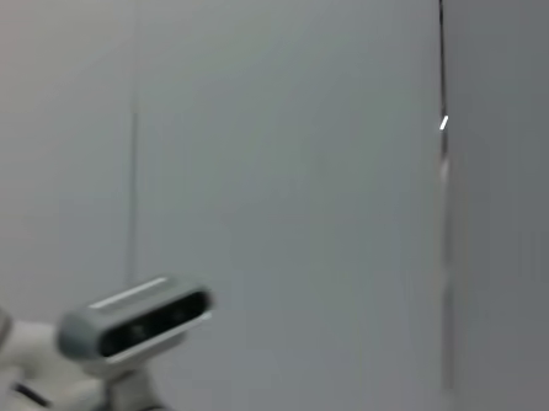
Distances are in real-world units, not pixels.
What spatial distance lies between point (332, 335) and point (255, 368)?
116 mm

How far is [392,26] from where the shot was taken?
3.464 feet

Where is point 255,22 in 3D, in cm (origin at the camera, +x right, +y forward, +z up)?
(-2.5, 98.7, 24.4)

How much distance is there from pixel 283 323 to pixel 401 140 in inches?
12.06

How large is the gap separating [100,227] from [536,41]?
1.922ft

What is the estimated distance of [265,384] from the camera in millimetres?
978

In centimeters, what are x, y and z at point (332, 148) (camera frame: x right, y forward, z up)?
(8.0, 101.8, 7.9)

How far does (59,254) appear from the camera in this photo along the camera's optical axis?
2.940 feet

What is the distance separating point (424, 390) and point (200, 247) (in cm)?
38.0

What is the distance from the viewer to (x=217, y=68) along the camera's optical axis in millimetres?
967

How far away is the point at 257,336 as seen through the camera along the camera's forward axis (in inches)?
38.43

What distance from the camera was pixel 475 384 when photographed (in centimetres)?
103.4

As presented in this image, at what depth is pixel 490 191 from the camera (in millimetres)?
1005

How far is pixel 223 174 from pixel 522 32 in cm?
42.3

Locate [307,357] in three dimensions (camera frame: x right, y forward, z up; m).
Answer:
(0.043, 0.999, -0.201)

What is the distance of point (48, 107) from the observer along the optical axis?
2.943ft

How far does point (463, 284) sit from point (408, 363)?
0.135 m

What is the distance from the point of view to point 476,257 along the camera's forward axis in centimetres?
103.2
